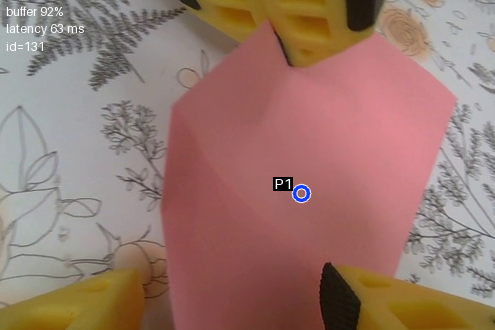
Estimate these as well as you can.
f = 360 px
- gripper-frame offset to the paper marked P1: right by 24 millimeters, then up by 5 millimeters, then forward by 36 millimeters
